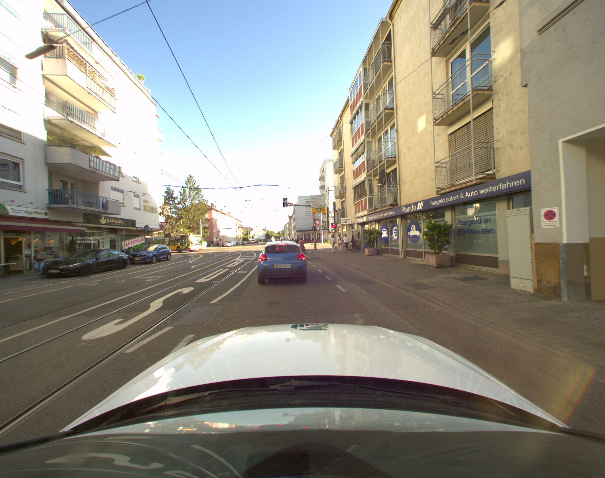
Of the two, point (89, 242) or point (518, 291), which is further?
point (89, 242)

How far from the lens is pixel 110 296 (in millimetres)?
6586

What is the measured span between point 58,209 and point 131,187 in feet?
27.3

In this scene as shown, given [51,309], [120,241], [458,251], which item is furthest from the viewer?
[120,241]

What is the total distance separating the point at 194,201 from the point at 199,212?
3206mm

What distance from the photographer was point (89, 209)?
15.7m

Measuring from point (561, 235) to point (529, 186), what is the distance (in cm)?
114

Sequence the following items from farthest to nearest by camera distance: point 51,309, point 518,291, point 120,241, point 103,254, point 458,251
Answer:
point 120,241 → point 103,254 → point 458,251 → point 51,309 → point 518,291

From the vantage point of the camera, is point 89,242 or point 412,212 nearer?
point 412,212

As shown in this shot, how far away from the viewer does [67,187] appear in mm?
17827

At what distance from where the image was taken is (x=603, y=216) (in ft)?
14.8

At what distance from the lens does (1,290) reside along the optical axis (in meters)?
8.89

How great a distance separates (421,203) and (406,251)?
10.8 ft

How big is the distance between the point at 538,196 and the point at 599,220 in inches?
44.0

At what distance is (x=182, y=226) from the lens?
200 ft

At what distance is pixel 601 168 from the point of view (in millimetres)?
4553

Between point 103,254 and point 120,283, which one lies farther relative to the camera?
point 103,254

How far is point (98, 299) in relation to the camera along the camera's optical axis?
20.7 feet

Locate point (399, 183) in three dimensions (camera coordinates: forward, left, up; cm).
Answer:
(1293, -531, 308)

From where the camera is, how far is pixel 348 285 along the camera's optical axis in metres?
7.43

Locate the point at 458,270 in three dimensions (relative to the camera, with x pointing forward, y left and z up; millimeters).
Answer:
(8081, -5428, -1157)

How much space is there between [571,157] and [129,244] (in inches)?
1231

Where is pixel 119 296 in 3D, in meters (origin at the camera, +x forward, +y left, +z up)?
(6.50, 5.38, -1.68)
